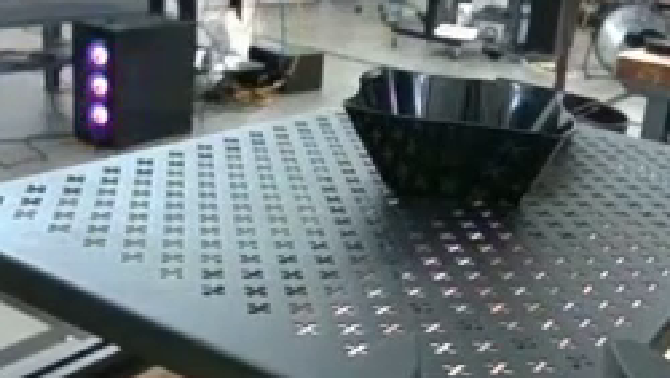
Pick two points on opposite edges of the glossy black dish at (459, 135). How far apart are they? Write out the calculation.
Physical size ≈ 8.1 cm
Opposite edges: (355, 128), (557, 149)
Apparent size = √((557 − 355)² + (149 − 128)²) = 203 px
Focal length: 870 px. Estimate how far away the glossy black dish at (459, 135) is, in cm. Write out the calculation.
Distance from the camera = focal length × physical size ÷ apparent size = 870 × 8.1 ÷ 203 = 34.7 cm
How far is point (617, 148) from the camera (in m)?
0.45
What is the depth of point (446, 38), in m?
4.41
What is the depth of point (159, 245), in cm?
27.7
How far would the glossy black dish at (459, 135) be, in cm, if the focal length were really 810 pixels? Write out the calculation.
Distance from the camera = focal length × physical size ÷ apparent size = 810 × 8.1 ÷ 203 = 32.3 cm
